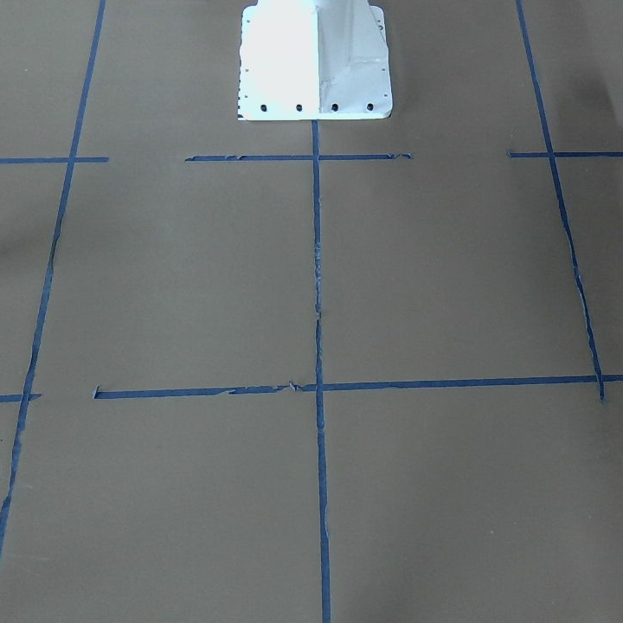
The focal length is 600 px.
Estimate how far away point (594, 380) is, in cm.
85.5
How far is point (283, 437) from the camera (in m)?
0.808
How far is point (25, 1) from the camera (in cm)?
111.8
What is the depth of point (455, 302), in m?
0.897
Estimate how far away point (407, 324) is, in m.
0.879
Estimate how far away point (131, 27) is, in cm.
109.4
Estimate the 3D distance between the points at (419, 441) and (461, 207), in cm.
39.1
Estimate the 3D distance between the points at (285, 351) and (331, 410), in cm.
10.8
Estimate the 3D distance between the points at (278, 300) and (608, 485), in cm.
52.5
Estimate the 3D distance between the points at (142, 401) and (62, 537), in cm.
18.9
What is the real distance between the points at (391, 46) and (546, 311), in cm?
57.5
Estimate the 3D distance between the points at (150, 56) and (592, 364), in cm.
91.6
